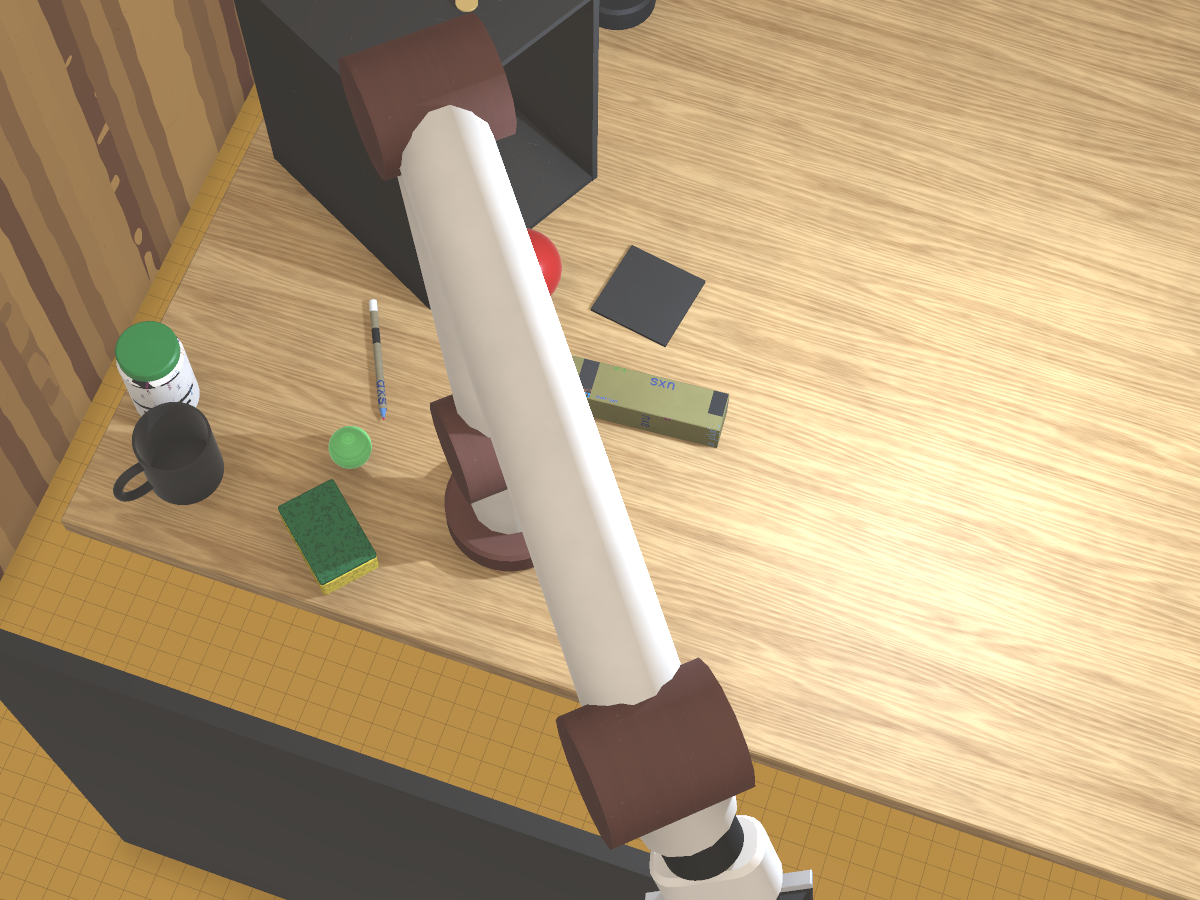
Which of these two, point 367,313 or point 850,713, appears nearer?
point 850,713

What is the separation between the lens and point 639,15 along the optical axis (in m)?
2.206

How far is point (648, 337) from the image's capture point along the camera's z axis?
2.053 meters

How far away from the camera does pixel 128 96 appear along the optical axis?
2589mm

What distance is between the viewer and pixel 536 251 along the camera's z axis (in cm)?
201.3

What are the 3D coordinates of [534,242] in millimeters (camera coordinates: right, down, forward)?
(-67, -212, 2017)

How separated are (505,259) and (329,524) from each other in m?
0.575

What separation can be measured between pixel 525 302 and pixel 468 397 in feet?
1.004

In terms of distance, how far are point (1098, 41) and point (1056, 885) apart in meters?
1.054

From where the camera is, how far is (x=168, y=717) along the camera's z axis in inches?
70.66

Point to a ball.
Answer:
(350, 447)

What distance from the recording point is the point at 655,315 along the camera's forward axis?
206.3 cm

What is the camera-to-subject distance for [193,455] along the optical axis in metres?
1.992

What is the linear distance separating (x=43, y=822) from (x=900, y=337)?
1.280 meters

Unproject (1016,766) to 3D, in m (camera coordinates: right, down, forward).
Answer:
(0.394, 0.300, 1.866)

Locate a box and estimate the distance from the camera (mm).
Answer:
(653, 402), 1978 mm

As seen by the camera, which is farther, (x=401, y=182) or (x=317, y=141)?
(x=317, y=141)

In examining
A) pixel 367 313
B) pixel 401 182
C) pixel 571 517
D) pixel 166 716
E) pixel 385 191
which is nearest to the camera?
pixel 571 517

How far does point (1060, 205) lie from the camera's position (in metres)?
2.129
